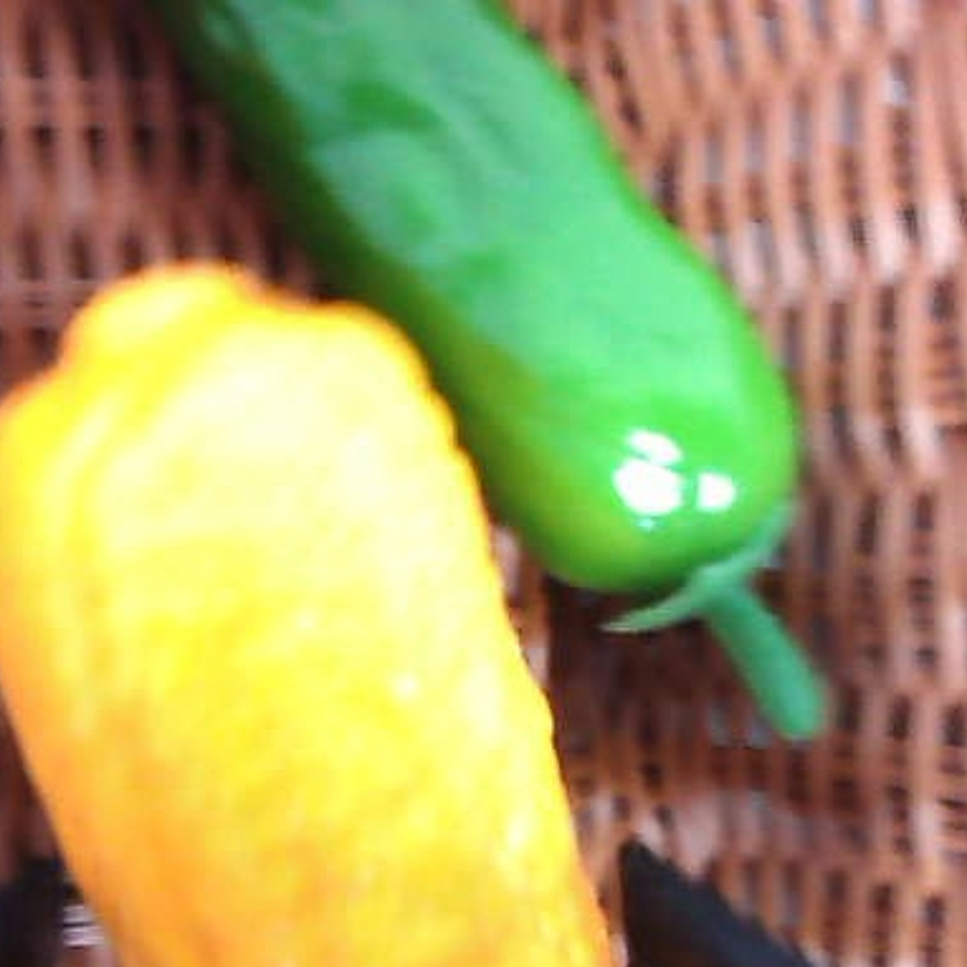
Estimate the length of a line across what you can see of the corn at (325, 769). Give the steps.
Actual span ≈ 4.3 cm
Endpoints: (64, 853), (544, 700)
Span in the image = √((544 - 64)² + (853 - 700)²) = 504 px
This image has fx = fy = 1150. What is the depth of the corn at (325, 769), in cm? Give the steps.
Distance = focal length · actual span / span in the image = 1150 · 4.3 / 504 = 9.8 cm
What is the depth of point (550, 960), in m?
0.096
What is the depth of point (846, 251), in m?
0.126
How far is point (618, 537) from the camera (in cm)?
10.9
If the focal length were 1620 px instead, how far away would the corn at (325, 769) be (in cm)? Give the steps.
Distance = focal length · actual span / span in the image = 1620 · 4.3 / 504 = 13.8 cm
